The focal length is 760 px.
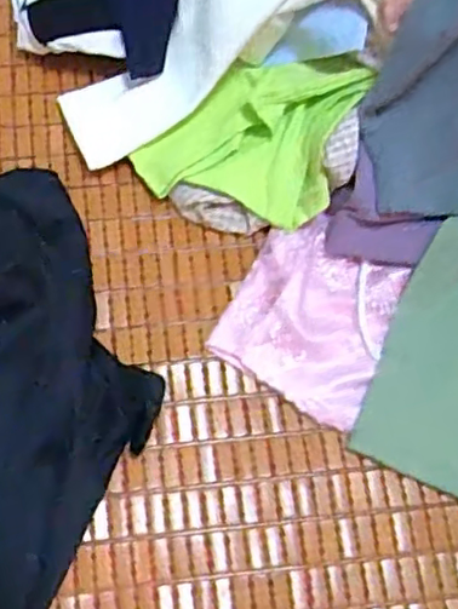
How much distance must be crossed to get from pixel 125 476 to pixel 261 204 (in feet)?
0.798

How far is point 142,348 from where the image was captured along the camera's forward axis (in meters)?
0.594

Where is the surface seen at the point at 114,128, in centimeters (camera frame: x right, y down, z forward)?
(-9.7, -14.9, 63.5)

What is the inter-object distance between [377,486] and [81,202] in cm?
32.8

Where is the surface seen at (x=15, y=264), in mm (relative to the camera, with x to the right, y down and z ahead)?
(-163, -31, 567)

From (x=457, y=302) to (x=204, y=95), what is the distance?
0.267m

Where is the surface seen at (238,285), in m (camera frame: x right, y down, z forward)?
(0.007, -0.016, 0.619)

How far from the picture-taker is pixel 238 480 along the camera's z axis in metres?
0.576

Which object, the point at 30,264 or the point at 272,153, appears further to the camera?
the point at 272,153

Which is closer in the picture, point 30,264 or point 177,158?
point 30,264

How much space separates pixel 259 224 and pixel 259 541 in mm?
253

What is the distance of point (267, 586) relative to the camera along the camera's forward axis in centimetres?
55.3

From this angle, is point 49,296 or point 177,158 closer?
point 49,296

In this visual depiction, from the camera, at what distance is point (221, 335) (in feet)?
1.956

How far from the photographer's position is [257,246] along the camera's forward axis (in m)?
0.631

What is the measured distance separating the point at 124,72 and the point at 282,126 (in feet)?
0.492

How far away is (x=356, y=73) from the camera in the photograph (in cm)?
61.8

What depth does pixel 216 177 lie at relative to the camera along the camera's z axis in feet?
2.051

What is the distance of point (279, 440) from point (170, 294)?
0.144 m

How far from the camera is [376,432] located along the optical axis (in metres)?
0.595

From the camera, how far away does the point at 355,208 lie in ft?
2.018
